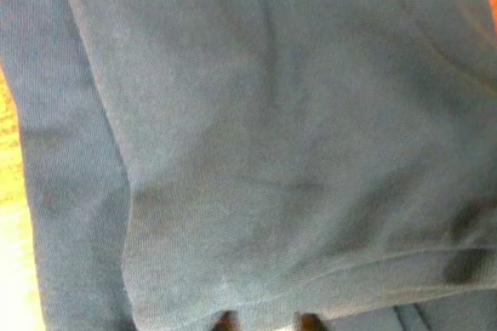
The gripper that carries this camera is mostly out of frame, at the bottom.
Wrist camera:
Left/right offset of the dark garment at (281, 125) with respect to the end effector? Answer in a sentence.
The side offset from the fingertips to the dark garment at (281, 125) works out to 0.2 centimeters to the right.
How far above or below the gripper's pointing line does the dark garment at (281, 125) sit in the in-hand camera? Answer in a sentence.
In the tool frame, the up-or-down offset from the tool line to the dark garment at (281, 125) is 2.2 centimeters up.
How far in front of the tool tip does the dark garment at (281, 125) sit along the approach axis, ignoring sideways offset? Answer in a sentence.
In the pointing direction, the distance still to close between the jaws and the dark garment at (281, 125) is 10.0 centimeters.
